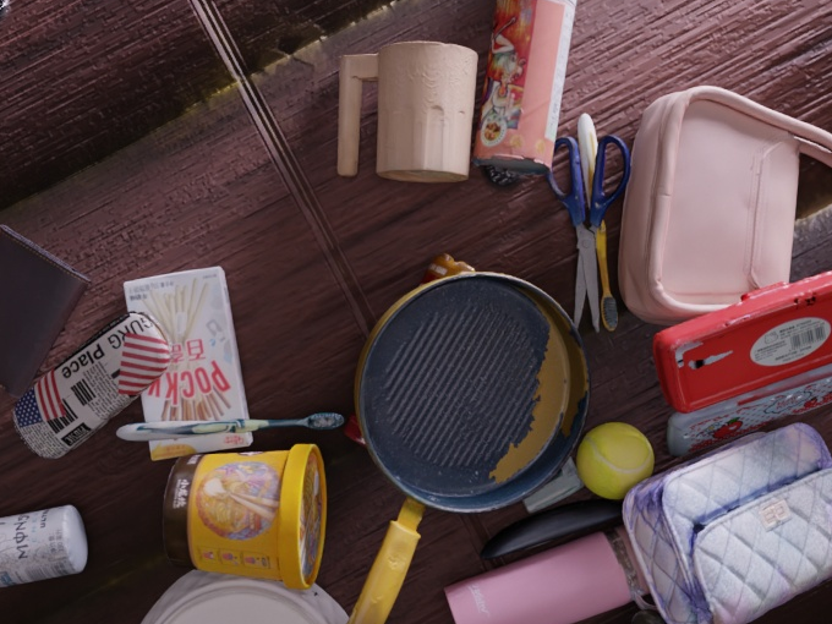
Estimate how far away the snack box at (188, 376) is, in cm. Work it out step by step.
Edges: (172, 272), (203, 452)
Physical size: about 15.7 cm
Apparent size = sqrt((203 - 172)^2 + (452 - 272)^2) = 183 px
Focal length: about 1120 px
Distance from the camera = focal length * physical size / apparent size = 1120 * 15.7 / 183 = 96.1 cm
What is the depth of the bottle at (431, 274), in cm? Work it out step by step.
Edges: (456, 259), (345, 435)
Physical size: about 17.7 cm
Apparent size = sqrt((456 - 345)^2 + (435 - 259)^2) = 208 px
Distance from the camera = focal length * physical size / apparent size = 1120 * 17.7 / 208 = 95.3 cm
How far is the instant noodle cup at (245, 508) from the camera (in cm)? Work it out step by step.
Edges: (163, 517), (327, 517)
Physical size: about 13.5 cm
Apparent size = 327 - 163 = 164 px
Distance from the camera = focal length * physical size / apparent size = 1120 * 13.5 / 164 = 92.2 cm
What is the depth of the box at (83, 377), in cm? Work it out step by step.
Edges: (22, 439), (163, 334)
Physical size: about 14.8 cm
Apparent size = sqrt((163 - 22)^2 + (439 - 334)^2) = 176 px
Distance from the camera = focal length * physical size / apparent size = 1120 * 14.8 / 176 = 94.2 cm
